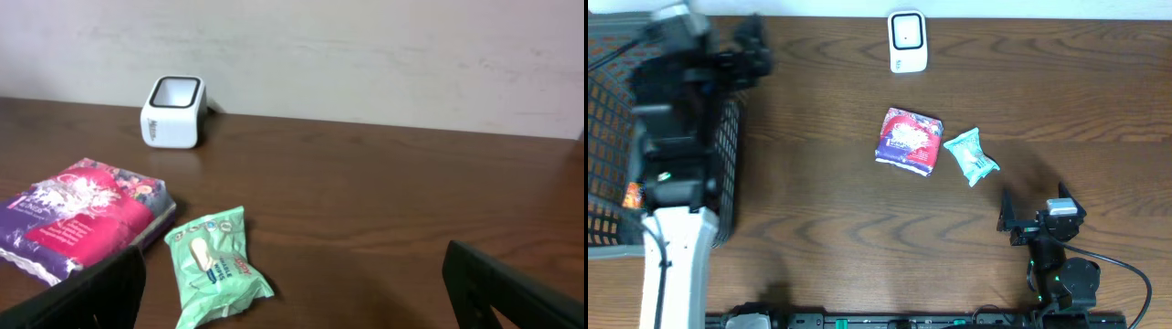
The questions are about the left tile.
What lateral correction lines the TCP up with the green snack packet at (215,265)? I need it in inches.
left 2.4 in
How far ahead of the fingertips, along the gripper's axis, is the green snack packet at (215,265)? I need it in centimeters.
11.5 cm
